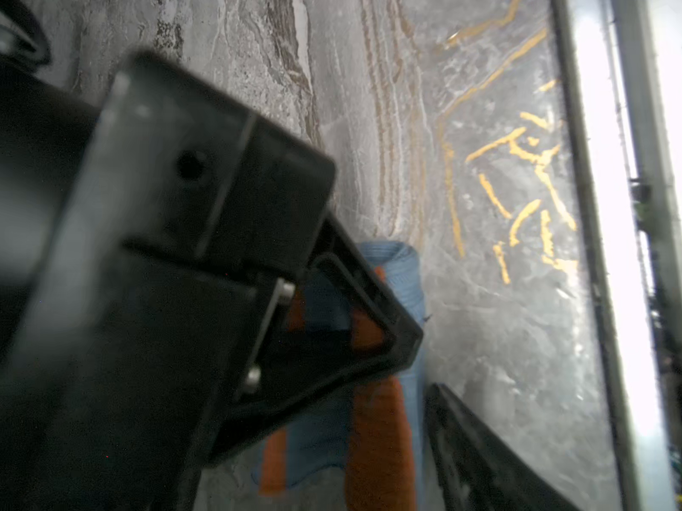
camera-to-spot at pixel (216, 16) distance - 146 mm.
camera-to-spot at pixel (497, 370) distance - 114 mm.
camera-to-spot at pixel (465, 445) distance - 78 mm.
